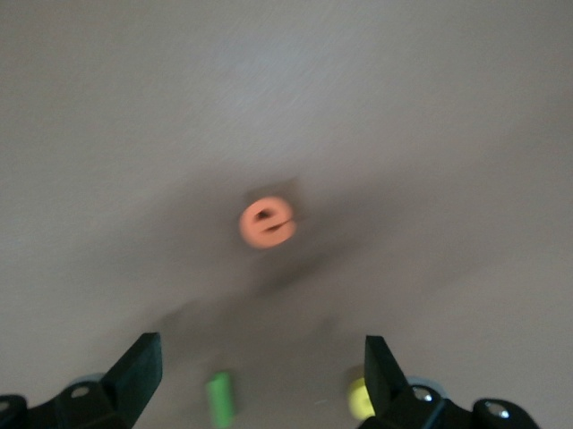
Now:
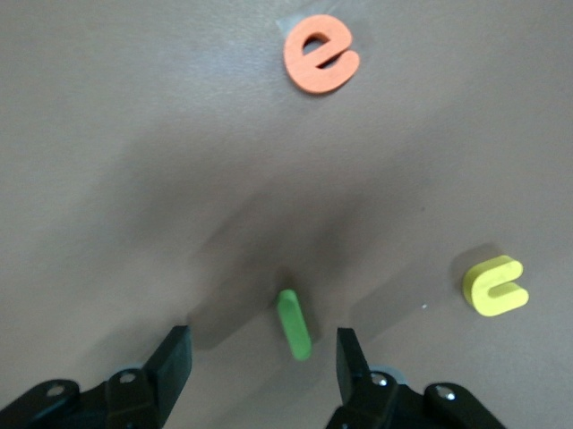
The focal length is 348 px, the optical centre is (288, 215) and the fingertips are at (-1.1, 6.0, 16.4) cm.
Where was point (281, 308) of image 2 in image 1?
[215, 385]
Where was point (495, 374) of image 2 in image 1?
out of view
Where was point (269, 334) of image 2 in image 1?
[203, 402]
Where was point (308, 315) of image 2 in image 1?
[235, 393]
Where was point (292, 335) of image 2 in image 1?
[219, 407]
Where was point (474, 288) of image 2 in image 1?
[351, 396]
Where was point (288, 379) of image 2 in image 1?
out of view
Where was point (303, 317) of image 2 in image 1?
[230, 395]
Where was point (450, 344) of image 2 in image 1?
out of view
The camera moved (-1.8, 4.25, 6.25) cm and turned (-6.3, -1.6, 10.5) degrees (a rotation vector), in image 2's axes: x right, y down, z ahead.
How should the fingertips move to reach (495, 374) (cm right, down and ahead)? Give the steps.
In image 1: out of view, so can't triangulate
Depth ≈ 17.0 cm
Right of the camera ≈ 10.2 cm
Down from the camera ≈ 7.9 cm
Offset = (right, down, depth) − fingertips = (10.2, 7.9, 17.0) − (-1.1, 6.0, 16.4) = (11.3, 1.9, 0.6) cm
Between the fingers? no
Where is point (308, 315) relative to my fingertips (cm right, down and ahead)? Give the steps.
In image 1: (235, 393)
Lens distortion: small, but the shift is too small to rely on once the turn is undone
Depth ≈ 15.6 cm
Right of the camera = (x − centre x) × depth ÷ focal length = (308 − 288) × 15.6 ÷ 348 = 0.9 cm
Down from the camera = (y − centre y) × depth ÷ focal length = (315 − 215) × 15.6 ÷ 348 = 4.5 cm
Offset = (right, down, depth) − fingertips = (0.9, 4.5, 15.6) − (-1.1, 6.0, 16.4) = (2.0, -1.5, -0.8) cm
Between the fingers? maybe
